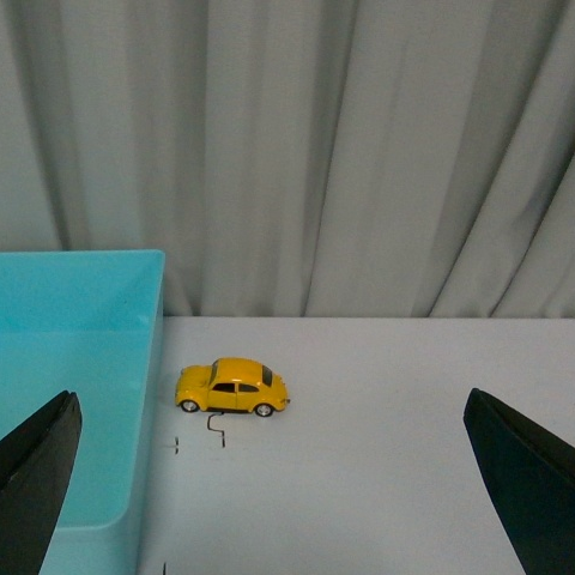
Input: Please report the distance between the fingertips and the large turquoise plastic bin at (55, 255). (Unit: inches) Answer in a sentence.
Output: The separation between the fingertips and the large turquoise plastic bin at (55, 255) measures 17.5 in.
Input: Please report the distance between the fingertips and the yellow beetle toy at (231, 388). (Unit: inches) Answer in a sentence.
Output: The separation between the fingertips and the yellow beetle toy at (231, 388) measures 13.4 in.
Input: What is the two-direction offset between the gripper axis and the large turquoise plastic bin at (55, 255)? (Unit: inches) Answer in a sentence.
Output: The alignment correction needed for the large turquoise plastic bin at (55, 255) in the tool frame is 7.2 in to the left and 5.8 in down.
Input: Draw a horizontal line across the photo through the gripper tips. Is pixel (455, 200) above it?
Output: Yes.
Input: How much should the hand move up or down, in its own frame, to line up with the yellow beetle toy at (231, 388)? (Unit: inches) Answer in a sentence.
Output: For the arm to point straight at the yellow beetle toy at (231, 388), its up/down shift in the end effector's frame is 8.8 in down.
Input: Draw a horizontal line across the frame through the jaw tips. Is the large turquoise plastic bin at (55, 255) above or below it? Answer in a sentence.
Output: The large turquoise plastic bin at (55, 255) appears above the jaw tips in the frame.
